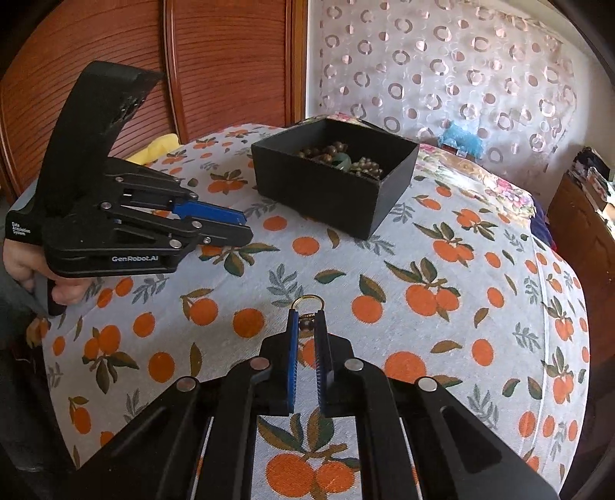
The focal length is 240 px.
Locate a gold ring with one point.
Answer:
(306, 302)

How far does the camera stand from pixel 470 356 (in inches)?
4.81

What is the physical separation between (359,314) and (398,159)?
0.187 m

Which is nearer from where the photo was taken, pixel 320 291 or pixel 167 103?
pixel 320 291

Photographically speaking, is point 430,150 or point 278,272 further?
point 430,150

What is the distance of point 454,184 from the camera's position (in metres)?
0.864

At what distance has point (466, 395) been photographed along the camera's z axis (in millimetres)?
105

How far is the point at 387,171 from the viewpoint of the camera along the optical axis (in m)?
0.254

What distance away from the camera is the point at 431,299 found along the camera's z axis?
15.5 cm

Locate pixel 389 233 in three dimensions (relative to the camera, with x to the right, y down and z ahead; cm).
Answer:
(7.4, -2.3, 20.1)

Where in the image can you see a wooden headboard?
(192, 58)

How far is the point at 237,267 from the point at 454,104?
2.071 meters

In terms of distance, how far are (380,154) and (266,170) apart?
5.36 inches

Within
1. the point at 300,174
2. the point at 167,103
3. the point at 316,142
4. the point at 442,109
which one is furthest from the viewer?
the point at 442,109

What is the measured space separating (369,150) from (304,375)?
24.7 cm

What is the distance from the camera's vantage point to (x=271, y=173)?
208 millimetres

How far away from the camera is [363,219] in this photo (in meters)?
0.178

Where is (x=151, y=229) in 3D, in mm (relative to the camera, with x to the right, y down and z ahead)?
(-87, -17, 112)

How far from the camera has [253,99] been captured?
3.179 ft
